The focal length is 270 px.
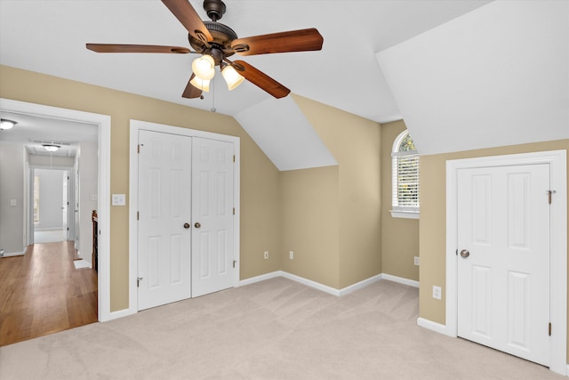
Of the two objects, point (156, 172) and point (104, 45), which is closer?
point (104, 45)

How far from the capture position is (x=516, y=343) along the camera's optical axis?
2252mm

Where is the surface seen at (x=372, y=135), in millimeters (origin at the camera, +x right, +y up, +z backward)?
(1368, 839, -4227)

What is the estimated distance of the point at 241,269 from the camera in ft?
13.2

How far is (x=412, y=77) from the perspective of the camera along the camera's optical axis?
2.21 meters

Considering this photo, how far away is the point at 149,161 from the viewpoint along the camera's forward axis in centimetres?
320

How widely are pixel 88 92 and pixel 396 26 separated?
9.68 feet

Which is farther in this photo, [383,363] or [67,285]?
[67,285]

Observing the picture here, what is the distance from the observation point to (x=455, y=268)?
2594 mm

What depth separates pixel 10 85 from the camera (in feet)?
8.05

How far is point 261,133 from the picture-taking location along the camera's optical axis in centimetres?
394

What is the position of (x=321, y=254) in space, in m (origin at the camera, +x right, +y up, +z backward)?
(0.52, -0.92, -3.89)

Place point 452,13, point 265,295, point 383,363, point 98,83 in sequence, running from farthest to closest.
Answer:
point 265,295 → point 98,83 → point 383,363 → point 452,13

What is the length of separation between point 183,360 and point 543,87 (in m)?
3.34

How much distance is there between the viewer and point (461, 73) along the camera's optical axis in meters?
2.02

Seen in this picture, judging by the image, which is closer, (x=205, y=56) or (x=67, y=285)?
(x=205, y=56)

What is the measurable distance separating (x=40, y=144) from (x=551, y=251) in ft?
26.9

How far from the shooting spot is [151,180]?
10.6 ft

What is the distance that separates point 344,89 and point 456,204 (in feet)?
5.27

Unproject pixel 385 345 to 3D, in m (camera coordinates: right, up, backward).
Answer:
(0.89, -1.38, -2.42)

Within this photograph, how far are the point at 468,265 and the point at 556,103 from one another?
145 centimetres

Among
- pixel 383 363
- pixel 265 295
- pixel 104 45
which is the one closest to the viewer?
pixel 104 45

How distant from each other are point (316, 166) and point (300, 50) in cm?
257
